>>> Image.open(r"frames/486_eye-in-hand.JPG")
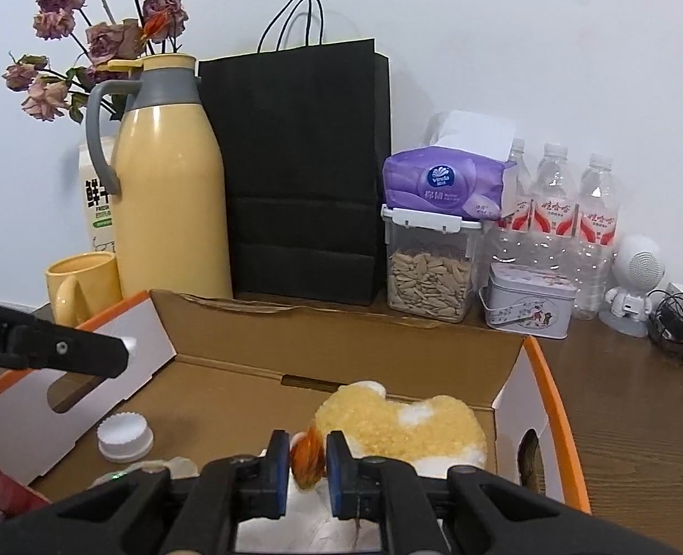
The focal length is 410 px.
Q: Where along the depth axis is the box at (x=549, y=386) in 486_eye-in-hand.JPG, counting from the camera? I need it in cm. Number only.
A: 21
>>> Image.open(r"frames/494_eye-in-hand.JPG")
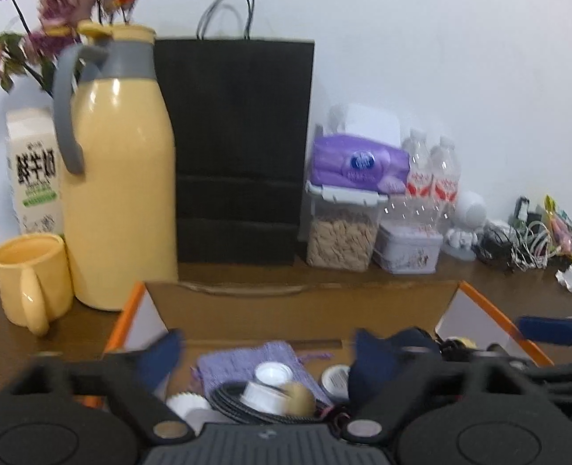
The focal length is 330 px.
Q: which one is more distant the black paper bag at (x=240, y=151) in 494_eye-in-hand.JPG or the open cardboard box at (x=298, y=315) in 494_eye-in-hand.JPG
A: black paper bag
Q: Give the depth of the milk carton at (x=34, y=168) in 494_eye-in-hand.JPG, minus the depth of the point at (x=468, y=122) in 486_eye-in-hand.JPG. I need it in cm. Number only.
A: -13
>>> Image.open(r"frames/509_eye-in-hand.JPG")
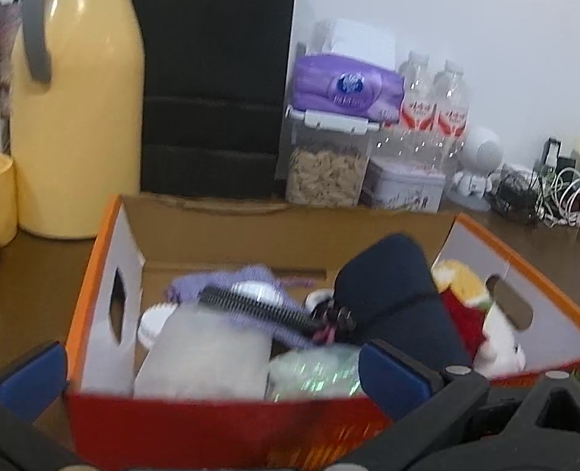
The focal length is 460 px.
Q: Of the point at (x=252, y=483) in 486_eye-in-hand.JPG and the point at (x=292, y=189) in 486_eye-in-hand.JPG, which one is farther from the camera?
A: point at (x=292, y=189) in 486_eye-in-hand.JPG
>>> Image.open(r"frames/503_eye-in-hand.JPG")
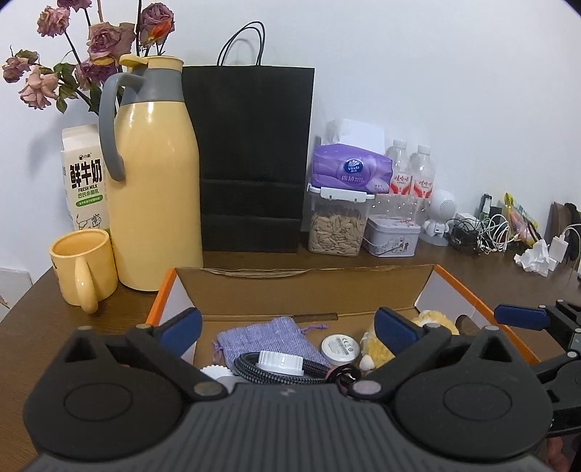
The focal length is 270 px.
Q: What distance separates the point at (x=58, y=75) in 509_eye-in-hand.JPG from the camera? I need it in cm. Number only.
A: 35
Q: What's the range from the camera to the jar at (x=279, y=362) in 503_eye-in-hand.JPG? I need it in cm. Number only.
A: 20
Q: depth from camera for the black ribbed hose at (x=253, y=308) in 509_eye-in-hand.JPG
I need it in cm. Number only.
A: 26
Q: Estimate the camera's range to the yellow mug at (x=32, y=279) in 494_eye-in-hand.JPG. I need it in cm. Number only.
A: 24
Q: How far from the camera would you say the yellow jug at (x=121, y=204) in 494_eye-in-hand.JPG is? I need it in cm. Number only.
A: 30
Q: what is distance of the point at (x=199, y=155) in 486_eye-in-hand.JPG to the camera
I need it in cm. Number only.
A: 42
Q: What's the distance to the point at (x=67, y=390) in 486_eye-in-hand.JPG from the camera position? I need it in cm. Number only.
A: 24
